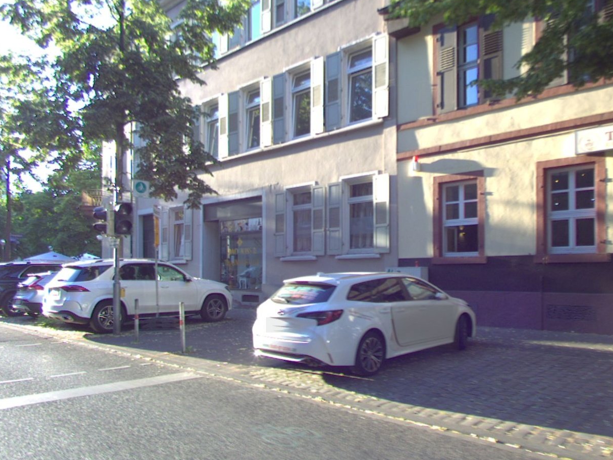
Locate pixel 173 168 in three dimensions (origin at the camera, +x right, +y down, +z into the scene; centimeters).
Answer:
(-366, -166, 1448)

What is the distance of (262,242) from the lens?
1824cm

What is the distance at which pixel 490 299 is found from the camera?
39.3 ft

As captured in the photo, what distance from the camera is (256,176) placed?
1871 centimetres

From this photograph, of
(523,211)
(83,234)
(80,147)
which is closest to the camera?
(523,211)

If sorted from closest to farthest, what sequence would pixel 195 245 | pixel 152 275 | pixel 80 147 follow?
pixel 152 275 < pixel 80 147 < pixel 195 245

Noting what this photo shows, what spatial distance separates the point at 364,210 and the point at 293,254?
3.15 meters

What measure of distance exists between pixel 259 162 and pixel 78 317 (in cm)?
864

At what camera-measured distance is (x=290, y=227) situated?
1747 centimetres

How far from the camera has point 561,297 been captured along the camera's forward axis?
35.5ft

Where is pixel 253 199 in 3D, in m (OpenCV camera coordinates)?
(-1.91, -1.06, 18.93)

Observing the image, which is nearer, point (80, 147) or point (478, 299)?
point (478, 299)

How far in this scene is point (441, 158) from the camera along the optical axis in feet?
43.4

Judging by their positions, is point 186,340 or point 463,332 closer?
point 463,332

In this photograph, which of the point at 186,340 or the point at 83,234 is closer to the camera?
the point at 186,340

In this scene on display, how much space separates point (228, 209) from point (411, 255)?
864 centimetres

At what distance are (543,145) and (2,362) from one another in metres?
11.5

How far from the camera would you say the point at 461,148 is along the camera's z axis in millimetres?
12849

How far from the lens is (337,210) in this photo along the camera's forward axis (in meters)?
15.7

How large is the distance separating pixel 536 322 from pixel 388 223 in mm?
4797

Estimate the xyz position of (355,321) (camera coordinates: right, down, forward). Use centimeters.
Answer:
(68, 122, 692)

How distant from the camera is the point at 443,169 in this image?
43.2 ft

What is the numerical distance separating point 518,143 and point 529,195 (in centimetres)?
124
